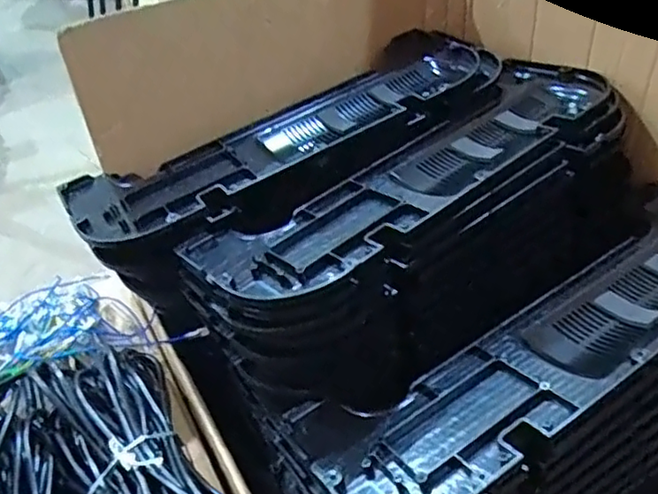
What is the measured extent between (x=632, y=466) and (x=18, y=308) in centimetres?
62.0

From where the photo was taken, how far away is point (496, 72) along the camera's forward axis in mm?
717

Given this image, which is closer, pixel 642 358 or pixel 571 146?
pixel 642 358

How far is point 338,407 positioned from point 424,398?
0.080m

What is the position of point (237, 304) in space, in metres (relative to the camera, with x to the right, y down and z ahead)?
(-0.075, 0.046, 0.513)

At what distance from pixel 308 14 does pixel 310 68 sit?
6.7 centimetres

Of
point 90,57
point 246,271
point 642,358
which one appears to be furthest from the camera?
point 90,57

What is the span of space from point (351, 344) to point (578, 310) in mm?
207

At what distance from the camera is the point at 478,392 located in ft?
1.604

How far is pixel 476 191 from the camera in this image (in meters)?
0.553

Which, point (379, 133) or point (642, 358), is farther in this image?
point (379, 133)

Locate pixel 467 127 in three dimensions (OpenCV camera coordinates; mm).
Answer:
(147, -127, 667)

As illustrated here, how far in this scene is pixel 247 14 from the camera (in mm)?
702

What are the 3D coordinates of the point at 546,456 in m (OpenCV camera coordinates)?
(0.153, 0.148, 0.444)

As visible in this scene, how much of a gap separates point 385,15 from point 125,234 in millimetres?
422

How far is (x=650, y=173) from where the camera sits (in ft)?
2.225

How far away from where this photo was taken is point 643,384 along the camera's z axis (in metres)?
0.480

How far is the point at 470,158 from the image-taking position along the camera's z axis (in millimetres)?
633

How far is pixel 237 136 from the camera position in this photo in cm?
68.5

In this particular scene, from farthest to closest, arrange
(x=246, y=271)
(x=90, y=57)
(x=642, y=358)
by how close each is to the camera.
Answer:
(x=90, y=57), (x=246, y=271), (x=642, y=358)

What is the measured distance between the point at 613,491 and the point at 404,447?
18.0 cm

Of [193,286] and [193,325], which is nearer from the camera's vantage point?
[193,286]

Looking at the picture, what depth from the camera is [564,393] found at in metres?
0.461
